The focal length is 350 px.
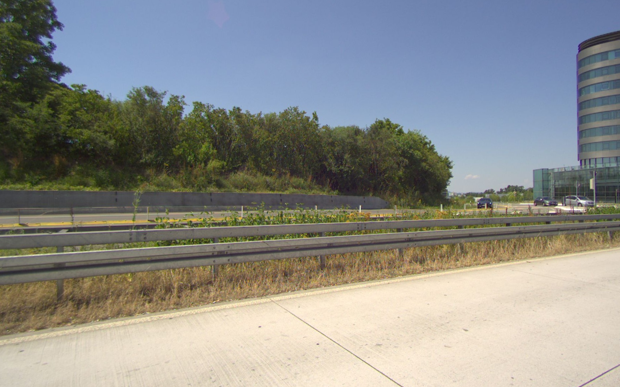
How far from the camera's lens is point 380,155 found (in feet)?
118

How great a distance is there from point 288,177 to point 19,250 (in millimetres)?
21335

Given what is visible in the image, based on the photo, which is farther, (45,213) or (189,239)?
(45,213)

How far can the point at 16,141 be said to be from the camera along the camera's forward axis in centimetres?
1705

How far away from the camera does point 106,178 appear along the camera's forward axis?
1896 centimetres

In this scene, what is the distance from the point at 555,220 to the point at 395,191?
23745 mm

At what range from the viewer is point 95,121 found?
1899 centimetres

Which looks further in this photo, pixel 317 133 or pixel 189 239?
pixel 317 133

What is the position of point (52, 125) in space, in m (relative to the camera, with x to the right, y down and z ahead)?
(-14.04, -3.58, 18.71)

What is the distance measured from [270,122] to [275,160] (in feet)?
10.4

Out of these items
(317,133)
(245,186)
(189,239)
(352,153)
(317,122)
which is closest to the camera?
(189,239)

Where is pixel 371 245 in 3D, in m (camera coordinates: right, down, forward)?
(1.19, 0.97, 6.73)

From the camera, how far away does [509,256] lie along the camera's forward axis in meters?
8.29

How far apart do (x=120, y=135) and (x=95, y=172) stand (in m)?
3.29

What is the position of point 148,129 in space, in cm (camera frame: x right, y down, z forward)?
(-1000, -383, 2128)

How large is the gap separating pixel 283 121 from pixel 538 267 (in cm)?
2374

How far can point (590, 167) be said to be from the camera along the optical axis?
137ft

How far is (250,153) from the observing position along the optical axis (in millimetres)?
25411

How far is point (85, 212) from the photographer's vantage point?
16391mm

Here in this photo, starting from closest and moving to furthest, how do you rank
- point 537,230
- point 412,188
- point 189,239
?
point 189,239, point 537,230, point 412,188

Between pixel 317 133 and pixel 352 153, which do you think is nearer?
pixel 317 133

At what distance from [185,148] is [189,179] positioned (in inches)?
94.1

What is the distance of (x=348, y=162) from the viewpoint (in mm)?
28694
